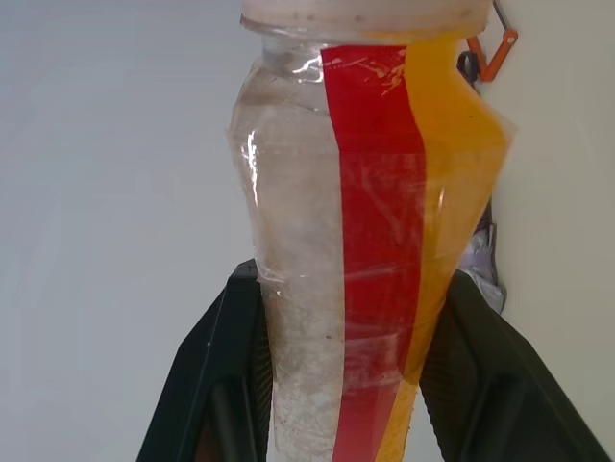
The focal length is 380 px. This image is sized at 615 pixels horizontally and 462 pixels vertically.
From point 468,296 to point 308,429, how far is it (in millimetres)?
47

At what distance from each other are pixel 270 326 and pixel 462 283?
0.126ft

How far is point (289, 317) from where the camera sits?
7.1 centimetres

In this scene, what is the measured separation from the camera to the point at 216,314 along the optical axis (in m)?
0.069

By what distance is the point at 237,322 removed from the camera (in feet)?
0.217

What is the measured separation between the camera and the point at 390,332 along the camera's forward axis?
2.70 inches

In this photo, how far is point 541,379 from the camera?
2.46 inches

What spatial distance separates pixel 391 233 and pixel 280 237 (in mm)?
18

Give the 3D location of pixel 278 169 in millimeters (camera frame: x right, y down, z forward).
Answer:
(-5, -10, 60)

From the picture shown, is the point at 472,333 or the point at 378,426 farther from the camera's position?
the point at 378,426

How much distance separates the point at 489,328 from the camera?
64 mm

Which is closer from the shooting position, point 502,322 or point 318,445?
point 502,322

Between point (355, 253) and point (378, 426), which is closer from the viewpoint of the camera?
point (355, 253)

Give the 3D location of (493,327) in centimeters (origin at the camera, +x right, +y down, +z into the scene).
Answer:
(3.1, 1.6, 6.4)

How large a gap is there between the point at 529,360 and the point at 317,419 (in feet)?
0.147

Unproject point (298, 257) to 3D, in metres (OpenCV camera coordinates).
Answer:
(-0.002, 0.004, 0.065)

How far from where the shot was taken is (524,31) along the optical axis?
400 millimetres

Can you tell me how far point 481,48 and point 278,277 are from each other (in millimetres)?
549

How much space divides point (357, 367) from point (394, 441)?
29mm

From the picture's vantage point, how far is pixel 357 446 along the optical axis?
0.086m

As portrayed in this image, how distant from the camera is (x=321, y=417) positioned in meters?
0.082
